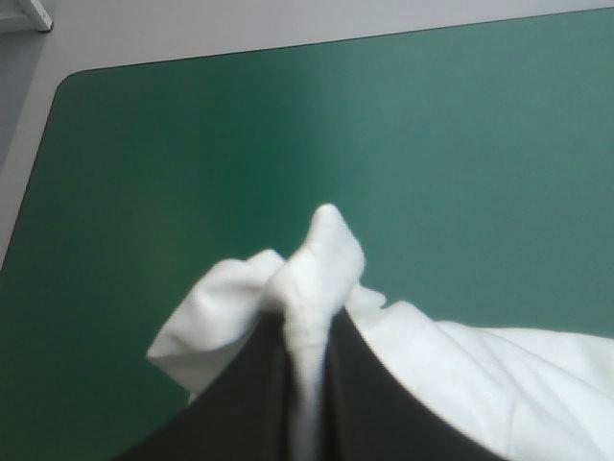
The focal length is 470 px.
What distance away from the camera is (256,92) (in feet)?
1.928

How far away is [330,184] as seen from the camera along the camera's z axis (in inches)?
19.83

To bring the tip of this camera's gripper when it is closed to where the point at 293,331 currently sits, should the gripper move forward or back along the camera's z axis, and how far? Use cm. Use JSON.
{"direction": "back", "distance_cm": 2.3}

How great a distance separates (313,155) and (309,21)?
1.497 m

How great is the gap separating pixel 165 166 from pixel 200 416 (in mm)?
497

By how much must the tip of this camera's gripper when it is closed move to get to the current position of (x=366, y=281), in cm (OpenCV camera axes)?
(5.7, 3.8, 32.2)

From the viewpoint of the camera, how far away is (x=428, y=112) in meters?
0.541

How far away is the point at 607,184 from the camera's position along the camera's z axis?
1.537ft

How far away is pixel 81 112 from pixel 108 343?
310mm

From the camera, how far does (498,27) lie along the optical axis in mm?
601

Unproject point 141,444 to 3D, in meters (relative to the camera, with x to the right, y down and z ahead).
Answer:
(-0.021, 0.031, 0.062)

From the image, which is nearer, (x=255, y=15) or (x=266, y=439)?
(x=266, y=439)

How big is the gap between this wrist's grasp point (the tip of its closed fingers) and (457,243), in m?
0.362

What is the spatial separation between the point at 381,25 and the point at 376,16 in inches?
2.13

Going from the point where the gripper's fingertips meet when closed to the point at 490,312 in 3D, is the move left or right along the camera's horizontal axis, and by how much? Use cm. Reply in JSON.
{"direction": "right", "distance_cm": 16.1}

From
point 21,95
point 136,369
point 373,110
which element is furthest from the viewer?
point 21,95

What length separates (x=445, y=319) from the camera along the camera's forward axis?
414 mm

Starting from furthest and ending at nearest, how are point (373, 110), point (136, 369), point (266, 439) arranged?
point (373, 110) → point (136, 369) → point (266, 439)

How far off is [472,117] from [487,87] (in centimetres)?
4.9

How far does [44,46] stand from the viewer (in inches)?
79.90

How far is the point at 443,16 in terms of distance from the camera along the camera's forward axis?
1.765 meters

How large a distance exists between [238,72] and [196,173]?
0.161 metres

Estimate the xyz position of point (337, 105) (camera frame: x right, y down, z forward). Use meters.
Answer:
(0.040, -0.121, 0.562)

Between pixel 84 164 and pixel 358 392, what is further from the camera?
pixel 84 164

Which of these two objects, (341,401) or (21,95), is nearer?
(341,401)

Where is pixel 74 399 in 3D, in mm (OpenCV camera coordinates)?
(-196, 165, 412)

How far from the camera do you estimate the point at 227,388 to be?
3.04 inches
